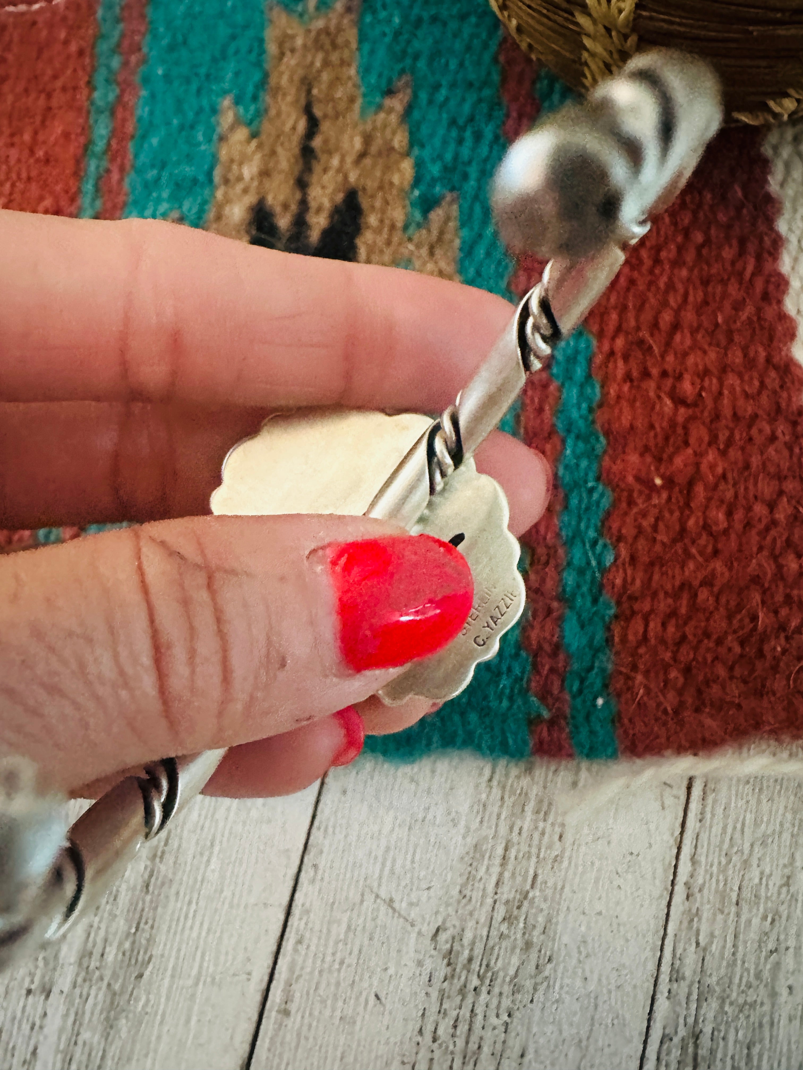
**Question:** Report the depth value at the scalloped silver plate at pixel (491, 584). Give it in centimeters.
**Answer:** 16

